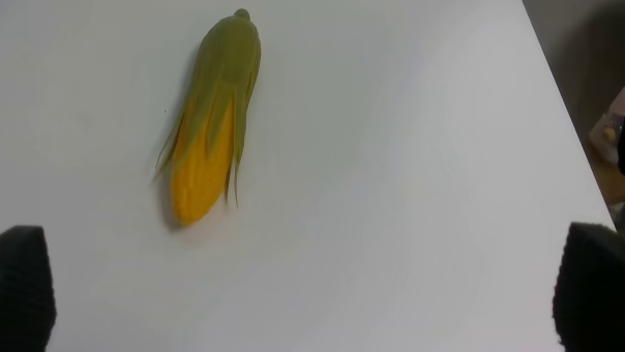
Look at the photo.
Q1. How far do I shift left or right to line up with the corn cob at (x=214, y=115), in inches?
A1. About 2.2 in left, I think.

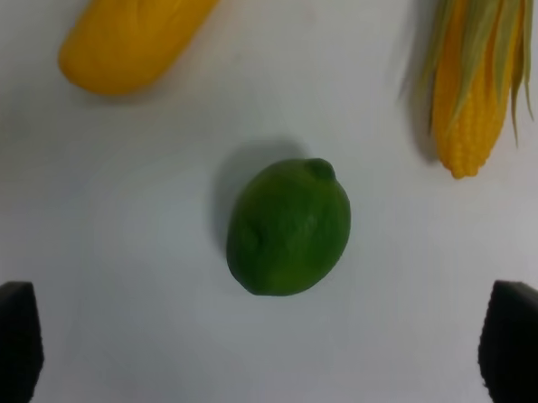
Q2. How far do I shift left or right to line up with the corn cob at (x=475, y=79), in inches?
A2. About 4.1 in right, I think.

